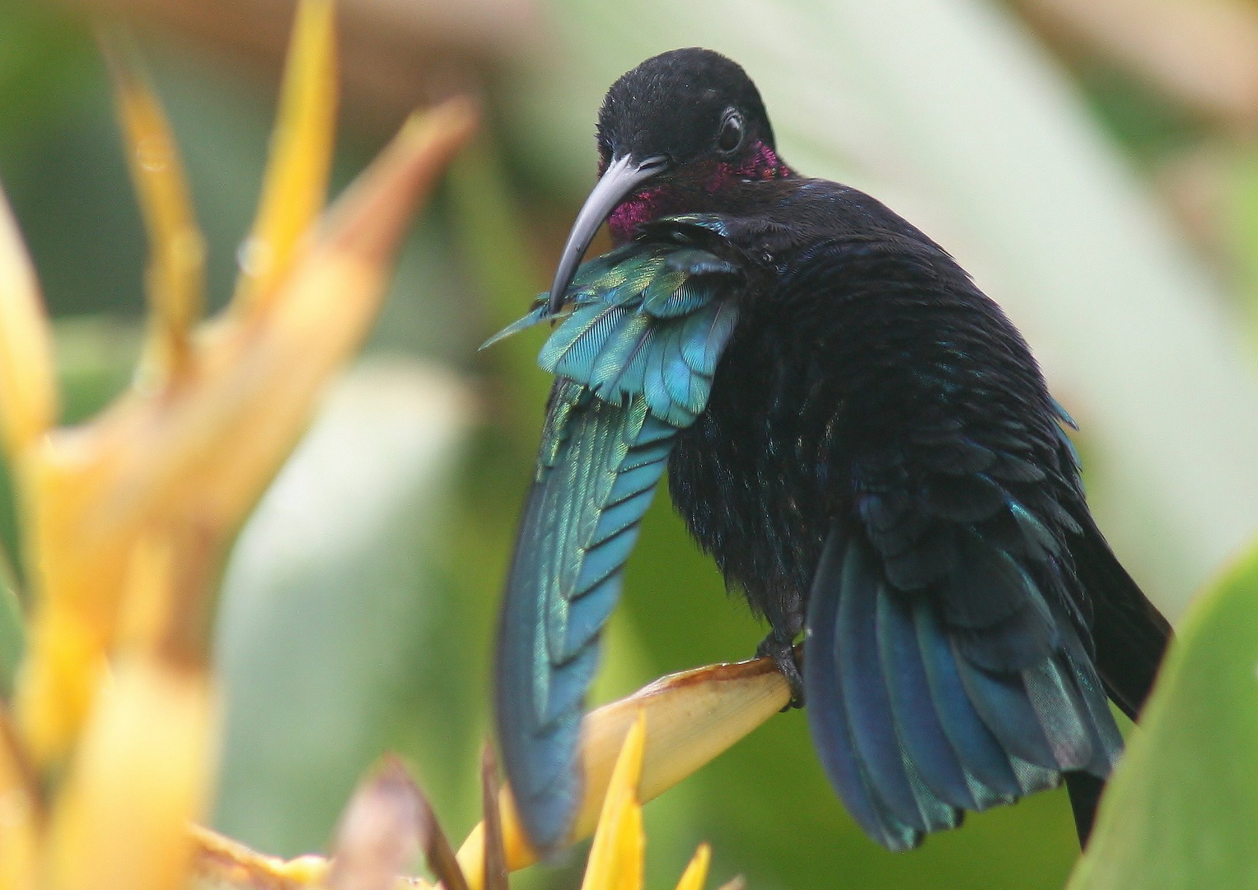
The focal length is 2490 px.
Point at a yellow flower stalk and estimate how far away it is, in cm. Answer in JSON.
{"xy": [210, 417], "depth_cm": 21.9}
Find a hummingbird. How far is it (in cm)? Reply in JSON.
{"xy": [814, 476], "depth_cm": 27.9}
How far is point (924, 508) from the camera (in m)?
0.27
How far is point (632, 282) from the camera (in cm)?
27.6
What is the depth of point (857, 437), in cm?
27.5
